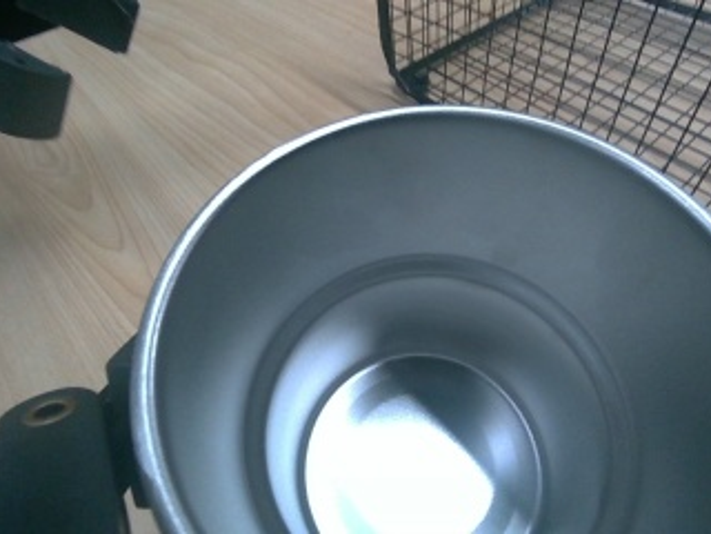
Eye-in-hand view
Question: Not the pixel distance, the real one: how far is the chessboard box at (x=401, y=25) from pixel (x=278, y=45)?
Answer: I don't see the chessboard box anywhere in the frame.

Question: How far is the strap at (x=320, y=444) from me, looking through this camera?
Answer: I can't answer that: there isn't a strap in the photo.

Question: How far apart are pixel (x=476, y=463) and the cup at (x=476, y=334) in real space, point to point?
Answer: 1.2 in or so.

